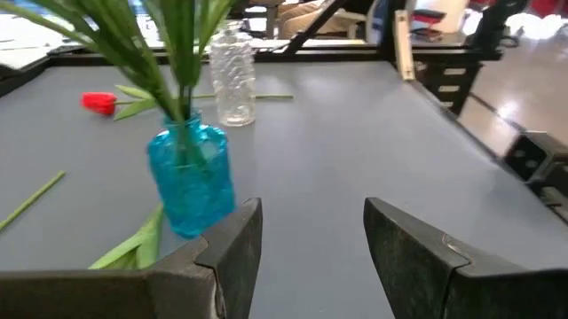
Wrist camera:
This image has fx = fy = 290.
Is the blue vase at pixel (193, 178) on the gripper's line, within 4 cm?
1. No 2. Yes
1. No
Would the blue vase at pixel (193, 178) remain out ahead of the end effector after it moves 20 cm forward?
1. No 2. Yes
1. No
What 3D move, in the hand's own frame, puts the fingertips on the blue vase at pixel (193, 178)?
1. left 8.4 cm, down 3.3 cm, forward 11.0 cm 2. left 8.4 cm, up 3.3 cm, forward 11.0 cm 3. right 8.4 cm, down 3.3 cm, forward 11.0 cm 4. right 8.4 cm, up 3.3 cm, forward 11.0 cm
1. left 8.4 cm, down 3.3 cm, forward 11.0 cm
